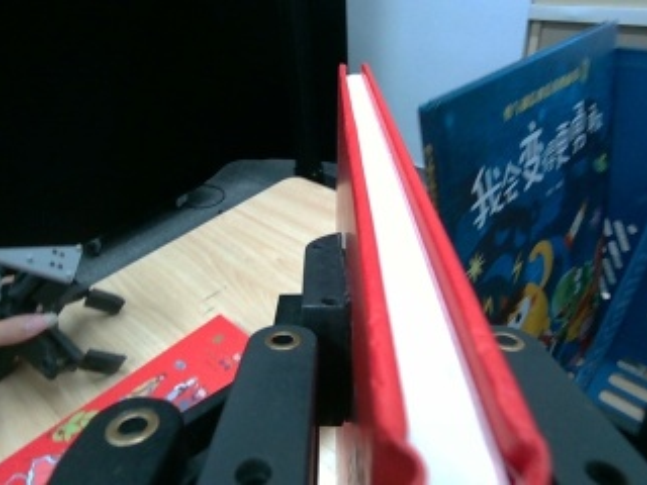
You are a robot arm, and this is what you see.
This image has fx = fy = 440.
The estimated depth of the point at (23, 77) from the camera is 1.20m.
The actual distance between the blue book @ (518, 192) and the point at (461, 98) is close to 0.09m.
From the viewpoint, the point at (415, 116) is farther than the blue book @ (518, 192) by approximately 1.49m.
From the viewpoint of this photo, the point at (330, 168) is 1.95m away.
Between the point at (261, 172) and the point at (371, 45), the one that lies farther from the camera is the point at (261, 172).
Along the camera's viewing axis, the point at (461, 98) is 0.21m out.
